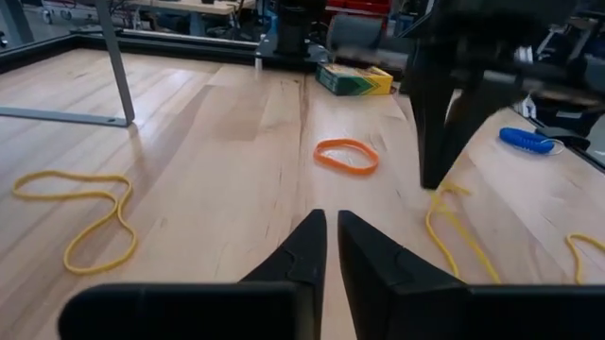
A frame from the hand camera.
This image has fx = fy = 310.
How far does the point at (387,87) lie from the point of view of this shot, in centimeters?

46.7 centimeters

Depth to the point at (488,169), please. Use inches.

12.3 inches

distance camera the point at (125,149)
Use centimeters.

27.4 centimeters

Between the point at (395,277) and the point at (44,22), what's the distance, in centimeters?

458.3 centimeters

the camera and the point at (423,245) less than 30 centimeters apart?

yes

